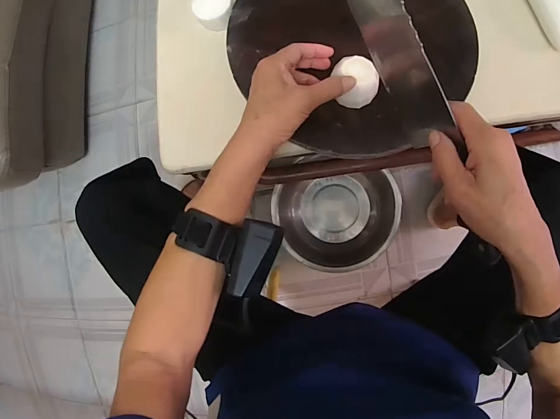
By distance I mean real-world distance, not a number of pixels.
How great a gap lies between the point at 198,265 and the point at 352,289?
64.1cm

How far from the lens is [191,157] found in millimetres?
460

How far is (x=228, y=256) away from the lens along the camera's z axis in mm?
323

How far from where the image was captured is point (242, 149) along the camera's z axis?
32.2 cm

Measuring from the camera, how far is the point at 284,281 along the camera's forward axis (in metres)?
0.881

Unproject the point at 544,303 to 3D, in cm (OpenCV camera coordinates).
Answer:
(21.5, 8.5, 23.9)

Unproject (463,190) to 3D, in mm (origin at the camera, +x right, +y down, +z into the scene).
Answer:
(135, -12, 247)

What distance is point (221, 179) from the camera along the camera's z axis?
0.322 m

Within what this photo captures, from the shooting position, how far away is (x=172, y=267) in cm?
30.7

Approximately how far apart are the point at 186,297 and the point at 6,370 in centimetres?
149.2

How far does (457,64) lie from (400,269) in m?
0.619

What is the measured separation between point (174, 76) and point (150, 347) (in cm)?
34.8

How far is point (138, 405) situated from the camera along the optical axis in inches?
9.50

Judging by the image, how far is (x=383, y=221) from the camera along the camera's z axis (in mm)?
858

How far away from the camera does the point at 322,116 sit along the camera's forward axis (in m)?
0.400

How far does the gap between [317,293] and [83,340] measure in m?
0.793

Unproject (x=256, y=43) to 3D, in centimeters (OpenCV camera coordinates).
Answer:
(-3.0, -20.0, 41.3)
